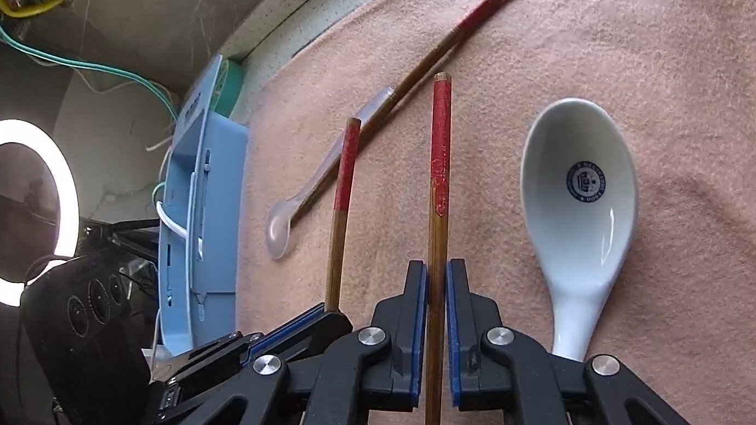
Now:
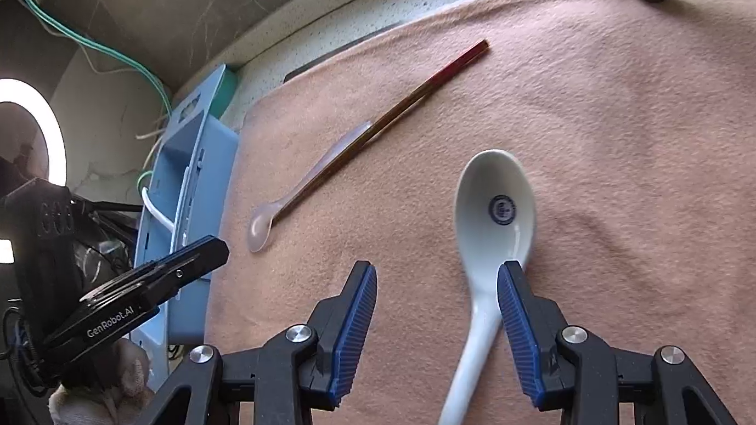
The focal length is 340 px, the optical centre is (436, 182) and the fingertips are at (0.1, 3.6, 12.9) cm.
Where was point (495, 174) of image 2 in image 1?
[574, 132]
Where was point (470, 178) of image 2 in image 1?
[541, 141]
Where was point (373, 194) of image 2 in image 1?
[406, 176]
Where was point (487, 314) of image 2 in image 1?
[577, 323]
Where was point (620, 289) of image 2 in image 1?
[738, 274]
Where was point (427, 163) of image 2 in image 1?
[472, 128]
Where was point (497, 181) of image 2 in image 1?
[578, 142]
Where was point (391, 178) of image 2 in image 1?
[426, 153]
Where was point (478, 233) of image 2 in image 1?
[556, 215]
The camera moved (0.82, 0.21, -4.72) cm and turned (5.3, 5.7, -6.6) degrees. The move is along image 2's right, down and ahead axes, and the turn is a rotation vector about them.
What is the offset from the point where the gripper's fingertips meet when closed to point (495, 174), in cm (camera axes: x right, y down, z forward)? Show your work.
Match in image 1: (574, 132)
Lens distortion: too large to triangulate
Depth by eye ≈ 15.6 cm
Right of the camera = (x - centre x) × depth / focal length = (495 - 436) × 15.6 / 340 = 2.7 cm
Down from the camera = (y - centre y) × depth / focal length = (174 - 182) × 15.6 / 340 = -0.4 cm
Offset = (right, down, depth) - fingertips = (2.7, -0.4, 15.6) - (0.1, 3.6, 12.9) = (2.6, -4.0, 2.7) cm
Would the fingertips close on that exact spot? no
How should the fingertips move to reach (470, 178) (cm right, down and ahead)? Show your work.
Match in image 1: (541, 141)
Lens distortion: small
Without the rotation = (541, 141) rotated by (-5.3, -5.7, 6.6) degrees = (507, 183)
Disparity in x = 507 - 470 = 37 px
Pixels from centre = 507 - 436 = 71 px
Depth = (focal length × move right - pixels from centre × move ahead) / disparity = (340 × 0.82 - 71 × (-4.72)) / 37 = (278.8 - (-335.12)) / 37 = 613.92 / 37 = 16.6 cm
Right of the camera = (x - centre x) × depth / focal length = (470 - 436) × 16.6 / 340 = 1.7 cm
Down from the camera = (y - centre y) × depth / focal length = (178 - 182) × 16.6 / 340 = -0.2 cm
Offset = (right, down, depth) - fingertips = (1.7, -0.2, 16.6) - (0.1, 3.6, 12.9) = (1.6, -3.8, 3.7) cm
Would the fingertips close on that exact spot? no
